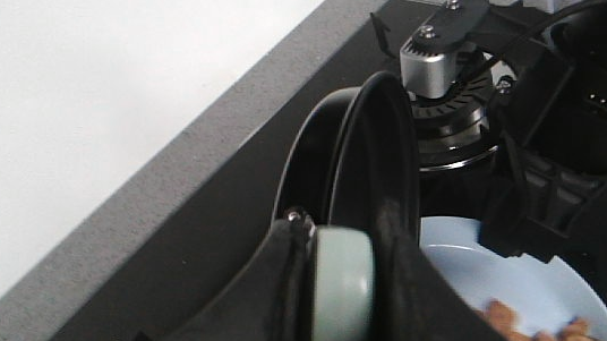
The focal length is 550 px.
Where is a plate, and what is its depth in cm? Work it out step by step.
Position in the image: (547, 295)
Edge pixels: (524, 333), (569, 268)
Apparent span = √((569 − 524)² + (333 − 268)²) = 79 px
Real span ≈ 5.2 cm
Depth = focal length × real span / apparent span = 550 × 5.2 / 79 = 36.2 cm
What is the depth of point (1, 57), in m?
0.493
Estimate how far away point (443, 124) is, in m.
0.483
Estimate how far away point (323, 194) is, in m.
0.183
